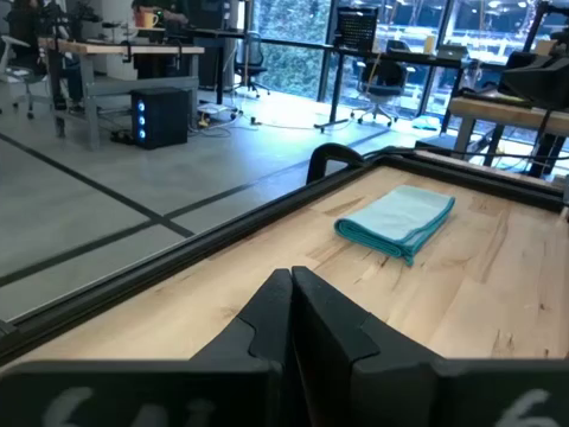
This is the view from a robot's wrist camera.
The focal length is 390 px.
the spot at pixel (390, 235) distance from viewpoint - 0.473 m.
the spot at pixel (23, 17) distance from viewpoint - 3.325 m.
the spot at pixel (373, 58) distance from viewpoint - 3.721 m.
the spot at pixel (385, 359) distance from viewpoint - 0.059 m.
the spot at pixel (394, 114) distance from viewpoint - 4.838 m.
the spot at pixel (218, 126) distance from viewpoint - 4.264 m.
